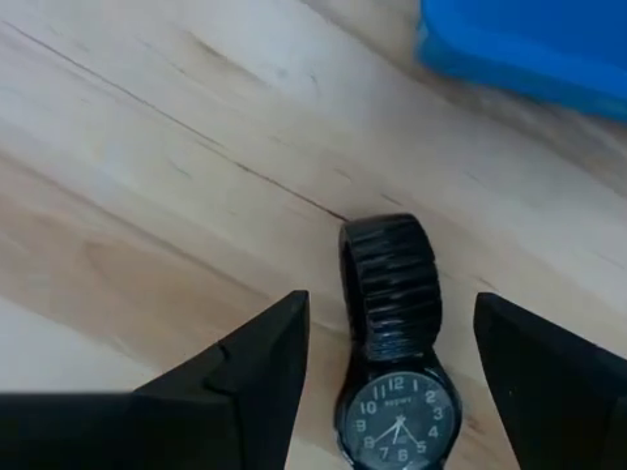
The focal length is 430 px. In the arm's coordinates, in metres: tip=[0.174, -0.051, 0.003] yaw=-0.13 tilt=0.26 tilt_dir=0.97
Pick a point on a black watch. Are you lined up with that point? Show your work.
Black watch: at (385, 345)
Spot straight below the gripper: (396, 310)
Offset right in the image ≈ -0.002 m
Offset up in the image ≈ -0.009 m
Image right, in the arm's axes = (cos(yaw), sin(yaw)) = (cos(-0.13), sin(-0.13)) = (0.992, -0.130)
Image up, in the arm's axes = (-sin(yaw), cos(yaw)) = (0.130, 0.992)
Move = offset right * image right + offset up * image up = -0.002 * (0.992, -0.130) + (-0.009) * (0.130, 0.992) = (-0.003, -0.009) m
New position = tip + move = (0.174, -0.051) + (-0.003, -0.009) = (0.171, -0.060) m
Distance to move = sqrt((-0.003)^2 + (-0.009)^2) = 0.009 m
Lined up (within 0.02 m)? 0.009 < 0.02, so yes
